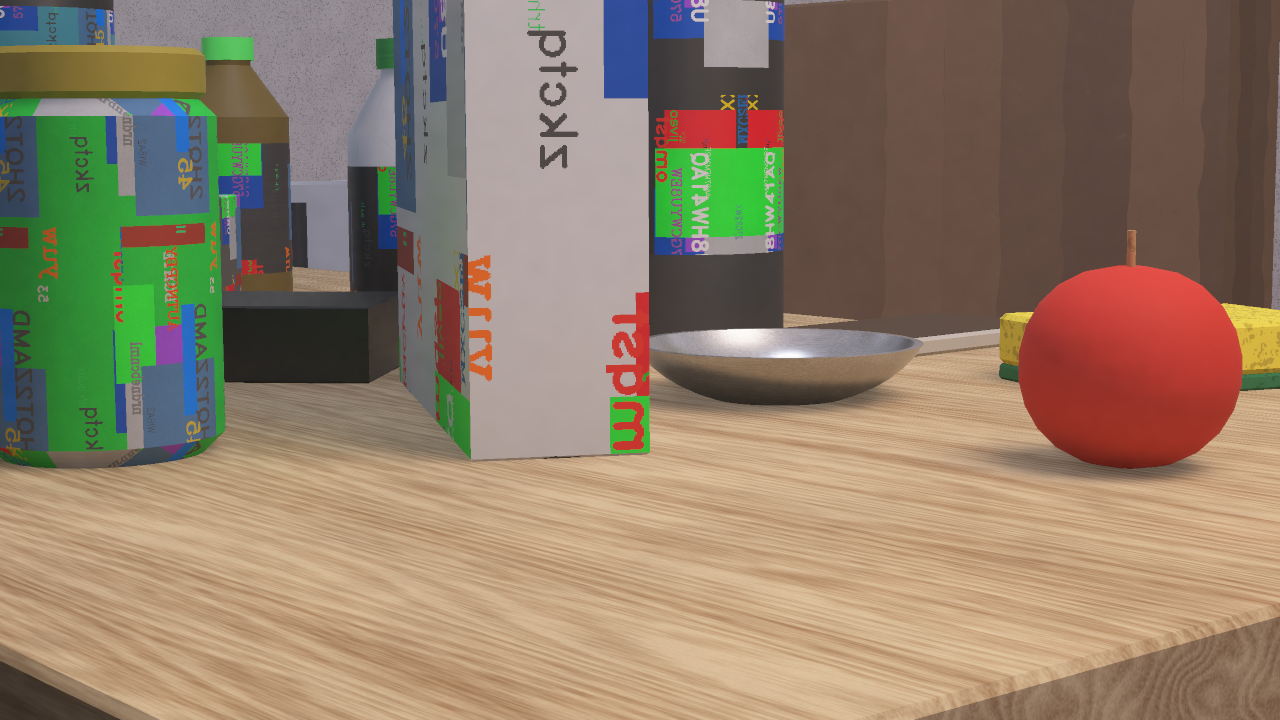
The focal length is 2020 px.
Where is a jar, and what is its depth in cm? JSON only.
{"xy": [108, 257], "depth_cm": 57.6}
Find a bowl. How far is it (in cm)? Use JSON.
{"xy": [780, 373], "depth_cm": 68.6}
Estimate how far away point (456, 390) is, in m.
0.62
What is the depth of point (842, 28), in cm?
254.3
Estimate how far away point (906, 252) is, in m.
2.49
